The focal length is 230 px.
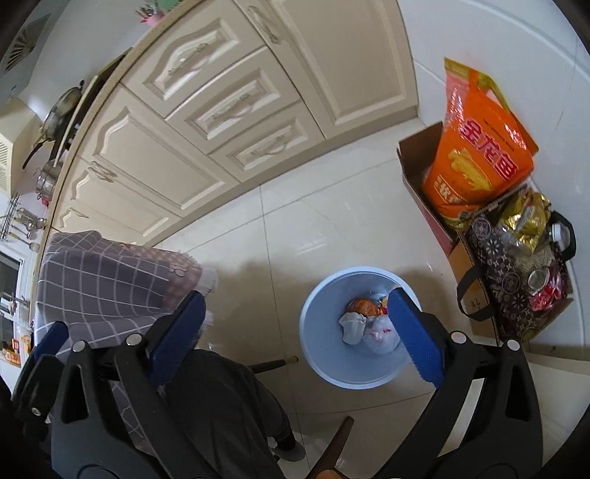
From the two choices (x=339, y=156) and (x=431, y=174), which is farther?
(x=339, y=156)

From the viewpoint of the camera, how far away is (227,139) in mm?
747

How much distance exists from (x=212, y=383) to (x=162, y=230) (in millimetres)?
1125

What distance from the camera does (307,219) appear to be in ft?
2.784

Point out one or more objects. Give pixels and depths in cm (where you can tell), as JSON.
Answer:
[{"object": "cardboard box", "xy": [417, 166], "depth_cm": 65.0}, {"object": "peel", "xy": [363, 307], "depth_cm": 58.5}, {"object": "patterned bag", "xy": [516, 280]}, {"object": "cup", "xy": [380, 337], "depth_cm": 53.3}, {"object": "chair leg", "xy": [332, 446]}, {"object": "orange bag", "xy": [479, 147], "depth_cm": 35.4}]

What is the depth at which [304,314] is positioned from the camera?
1.455ft

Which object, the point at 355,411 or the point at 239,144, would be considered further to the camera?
the point at 239,144

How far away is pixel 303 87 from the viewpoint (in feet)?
2.026

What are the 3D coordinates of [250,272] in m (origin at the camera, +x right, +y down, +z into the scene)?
(-0.180, 0.177, 0.874)

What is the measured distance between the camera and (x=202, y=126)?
2.200 feet

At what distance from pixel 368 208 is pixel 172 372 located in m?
0.758

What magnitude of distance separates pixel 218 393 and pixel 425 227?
697mm

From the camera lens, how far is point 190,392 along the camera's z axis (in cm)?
23.8

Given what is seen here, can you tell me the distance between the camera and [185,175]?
2.786 ft

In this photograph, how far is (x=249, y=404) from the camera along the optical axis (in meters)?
0.282

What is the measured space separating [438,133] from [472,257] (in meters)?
0.434

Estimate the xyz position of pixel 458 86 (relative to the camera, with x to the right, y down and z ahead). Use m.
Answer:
(0.358, -0.312, 0.332)

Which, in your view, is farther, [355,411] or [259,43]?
[355,411]
